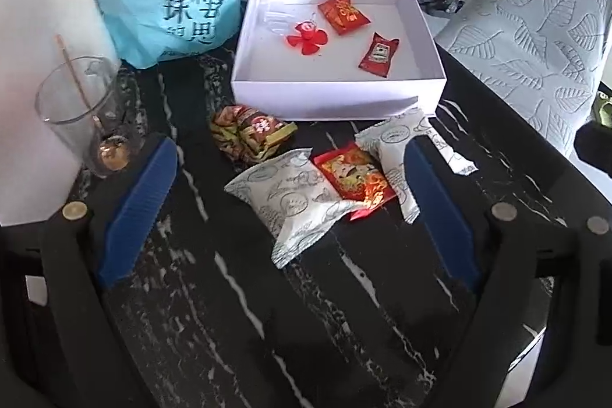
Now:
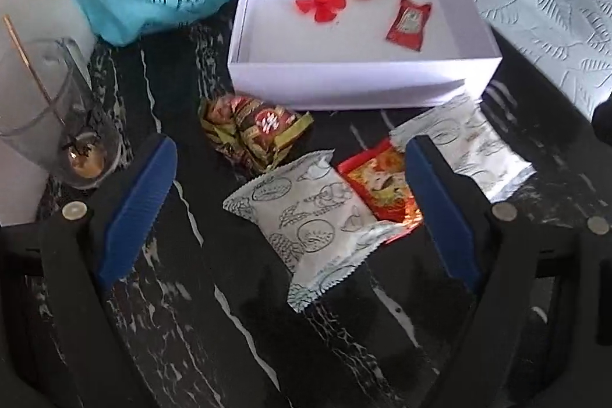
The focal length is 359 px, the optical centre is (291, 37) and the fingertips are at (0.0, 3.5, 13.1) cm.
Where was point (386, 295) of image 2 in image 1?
[352, 262]
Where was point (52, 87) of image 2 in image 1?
[92, 95]
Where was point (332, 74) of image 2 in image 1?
[313, 92]
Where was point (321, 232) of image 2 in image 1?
[298, 201]
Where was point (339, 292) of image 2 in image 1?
[313, 257]
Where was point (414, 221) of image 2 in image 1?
[374, 202]
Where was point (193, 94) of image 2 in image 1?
[202, 108]
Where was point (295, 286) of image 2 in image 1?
[278, 245]
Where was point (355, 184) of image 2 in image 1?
[326, 173]
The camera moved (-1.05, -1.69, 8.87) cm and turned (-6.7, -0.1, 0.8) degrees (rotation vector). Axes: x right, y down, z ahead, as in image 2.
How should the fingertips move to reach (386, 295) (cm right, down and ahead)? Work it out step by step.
Same point in image 1: (352, 262)
Lens distortion: too large to triangulate
Estimated depth ≈ 19.3 cm
Right of the camera ≈ 6.5 cm
Down from the camera ≈ 17.8 cm
From the fingertips = (right, down, depth) - fingertips = (6.5, 17.8, 19.3) - (0.0, 3.5, 13.1) = (6.5, 14.3, 6.2) cm
Would closing now pinch that exact spot? no
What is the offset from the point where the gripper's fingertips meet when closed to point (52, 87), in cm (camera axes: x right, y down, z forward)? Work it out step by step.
Same point in image 1: (92, 95)
Lens distortion: too large to triangulate
Estimated depth ≈ 24.2 cm
Right of the camera ≈ -19.4 cm
Down from the camera ≈ 4.1 cm
From the fingertips = (right, down, depth) - fingertips = (-19.4, 4.1, 24.2) - (0.0, 3.5, 13.1) = (-19.4, 0.6, 11.1) cm
Would closing now pinch that exact spot? no
